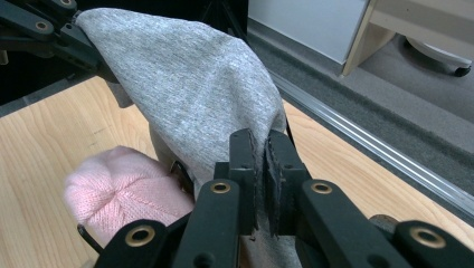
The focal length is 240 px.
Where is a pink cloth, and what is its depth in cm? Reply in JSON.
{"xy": [124, 190], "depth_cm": 13.0}
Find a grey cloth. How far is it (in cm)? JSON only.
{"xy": [191, 74], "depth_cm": 11.4}
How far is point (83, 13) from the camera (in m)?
0.130
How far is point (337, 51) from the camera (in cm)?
132.7
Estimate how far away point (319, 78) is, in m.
1.374
